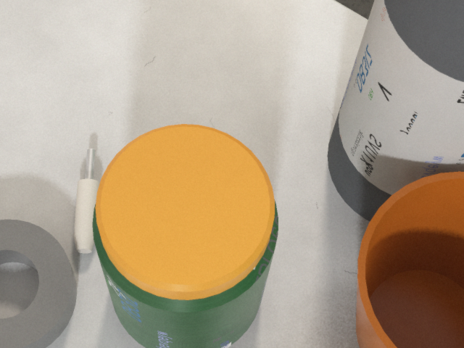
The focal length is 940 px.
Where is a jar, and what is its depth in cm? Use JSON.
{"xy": [185, 236], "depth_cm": 33.9}
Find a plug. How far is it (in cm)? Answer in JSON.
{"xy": [85, 206], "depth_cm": 44.9}
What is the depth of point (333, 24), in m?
0.506
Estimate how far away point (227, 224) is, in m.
0.341
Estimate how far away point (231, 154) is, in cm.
35.2
